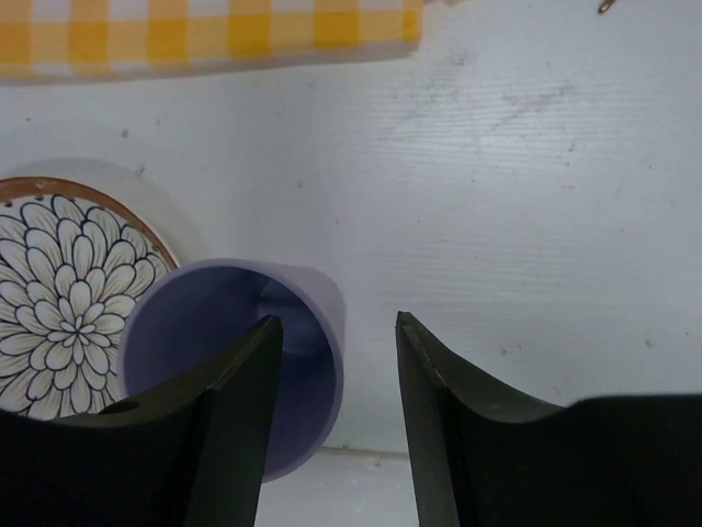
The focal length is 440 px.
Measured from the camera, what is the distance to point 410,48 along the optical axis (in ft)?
0.868

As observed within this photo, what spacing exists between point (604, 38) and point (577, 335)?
17.9 cm

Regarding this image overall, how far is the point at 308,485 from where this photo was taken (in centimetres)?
29.1

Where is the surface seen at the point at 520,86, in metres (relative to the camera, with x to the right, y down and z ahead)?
(0.101, -0.109, 0.261)

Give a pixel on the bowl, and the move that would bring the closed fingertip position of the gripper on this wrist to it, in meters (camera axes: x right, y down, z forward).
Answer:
(56, 295), offset (-0.198, 0.001, 0.144)

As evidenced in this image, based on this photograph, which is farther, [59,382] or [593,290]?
[59,382]

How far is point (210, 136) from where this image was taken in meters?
0.281

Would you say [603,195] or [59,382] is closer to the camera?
[603,195]

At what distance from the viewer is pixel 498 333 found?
10.84 inches

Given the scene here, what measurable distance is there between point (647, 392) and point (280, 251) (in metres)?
0.249

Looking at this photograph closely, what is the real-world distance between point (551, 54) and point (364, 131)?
0.395ft

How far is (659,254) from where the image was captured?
26.2 cm

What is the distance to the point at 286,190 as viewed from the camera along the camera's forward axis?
27.9 centimetres

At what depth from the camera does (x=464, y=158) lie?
268 mm

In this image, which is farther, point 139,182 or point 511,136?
point 139,182

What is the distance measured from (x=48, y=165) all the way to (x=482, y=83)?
0.290 m

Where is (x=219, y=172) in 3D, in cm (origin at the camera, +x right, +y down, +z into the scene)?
(-8.7, -6.1, 28.2)

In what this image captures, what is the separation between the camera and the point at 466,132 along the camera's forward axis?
0.873ft
